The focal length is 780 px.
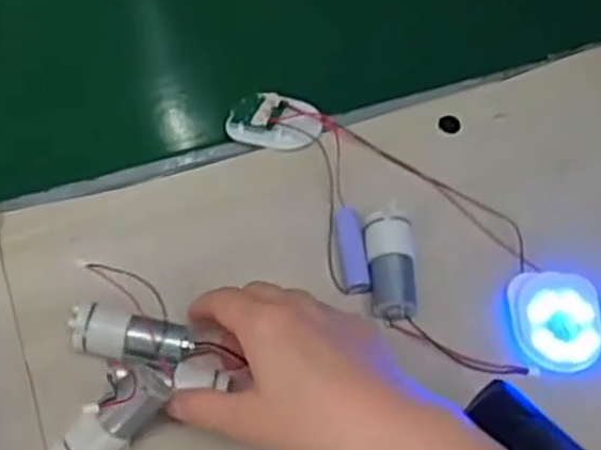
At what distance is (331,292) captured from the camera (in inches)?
17.70

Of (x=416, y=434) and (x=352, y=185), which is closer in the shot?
(x=416, y=434)

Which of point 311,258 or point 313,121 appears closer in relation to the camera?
point 311,258

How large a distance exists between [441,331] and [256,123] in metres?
0.172

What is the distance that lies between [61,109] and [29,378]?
1.464ft

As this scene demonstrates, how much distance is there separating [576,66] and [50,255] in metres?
0.354

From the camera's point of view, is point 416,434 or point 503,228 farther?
point 503,228

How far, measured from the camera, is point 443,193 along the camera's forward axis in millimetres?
478

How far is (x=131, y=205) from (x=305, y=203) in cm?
10.4

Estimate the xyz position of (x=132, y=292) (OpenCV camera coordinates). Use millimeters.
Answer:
(-84, 34, 380)

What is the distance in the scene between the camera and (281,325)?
1.148 ft

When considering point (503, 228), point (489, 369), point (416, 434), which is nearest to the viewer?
point (416, 434)

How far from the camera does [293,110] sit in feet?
1.669

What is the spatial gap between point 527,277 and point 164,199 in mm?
213

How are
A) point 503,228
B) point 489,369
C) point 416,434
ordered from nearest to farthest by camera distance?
point 416,434
point 489,369
point 503,228

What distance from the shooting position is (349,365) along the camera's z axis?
13.51 inches

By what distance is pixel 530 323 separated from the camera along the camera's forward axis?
44.1 cm

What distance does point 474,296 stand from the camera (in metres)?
0.448

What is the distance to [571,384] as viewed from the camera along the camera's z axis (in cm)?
43.2

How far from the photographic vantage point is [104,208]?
45.5 cm

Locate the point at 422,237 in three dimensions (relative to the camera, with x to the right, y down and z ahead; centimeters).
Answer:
(6.7, 0.8, 45.0)

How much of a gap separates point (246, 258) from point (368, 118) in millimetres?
127

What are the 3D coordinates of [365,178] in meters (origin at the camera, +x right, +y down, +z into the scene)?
(0.036, -0.026, 0.463)
